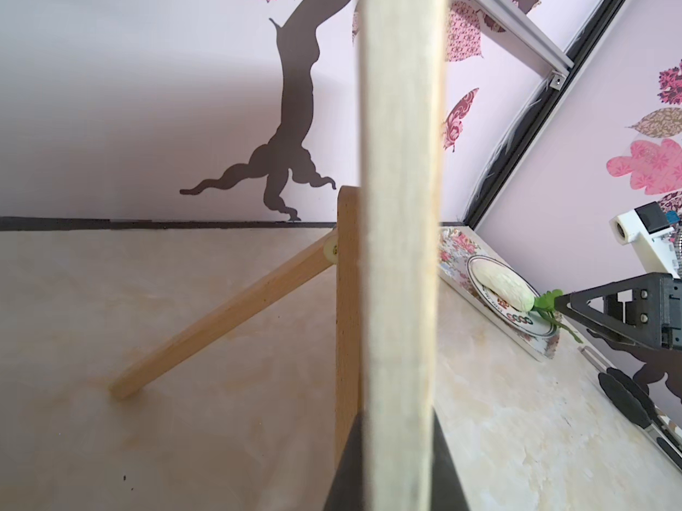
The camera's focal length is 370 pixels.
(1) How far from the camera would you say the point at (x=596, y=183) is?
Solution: It's about 762 mm away.
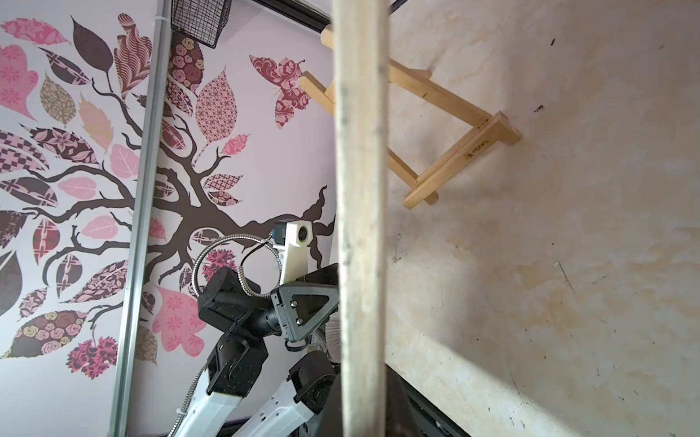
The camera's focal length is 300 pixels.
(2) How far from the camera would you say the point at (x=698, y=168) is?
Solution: It's about 237 mm away.
